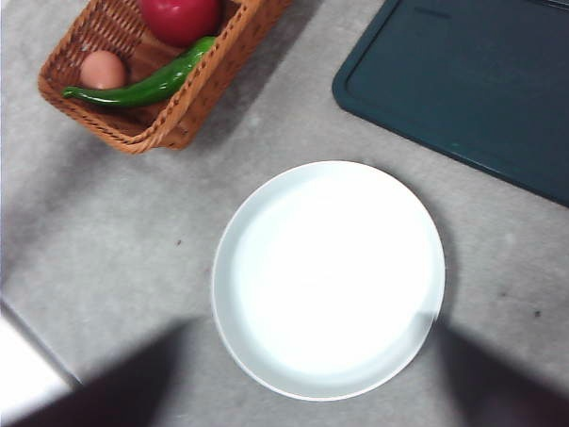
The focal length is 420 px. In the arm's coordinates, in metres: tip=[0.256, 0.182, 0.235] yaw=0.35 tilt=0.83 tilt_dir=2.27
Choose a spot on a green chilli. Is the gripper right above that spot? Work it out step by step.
Green chilli: at (142, 87)
Going straight down, the gripper lands at: (406, 370)
Error right in the picture ≈ -0.229 m
Error up in the picture ≈ 0.265 m
Picture right, in the arm's axes = (cos(yaw), sin(yaw)) = (cos(0.35), sin(0.35)) = (0.939, 0.343)
Picture up, in the arm's axes = (-sin(yaw), cos(yaw)) = (-0.343, 0.939)
Move = error right * picture right + error up * picture up = -0.229 * (0.939, 0.343) + 0.265 * (-0.343, 0.939) = (-0.306, 0.170) m
New position = tip + move = (0.256, 0.182) + (-0.306, 0.170) = (-0.050, 0.352) m
Length of the move = sqrt((-0.306)^2 + 0.170^2) = 0.350 m
Lined up (within 0.02 m)? 0.350 >= 0.02, so no
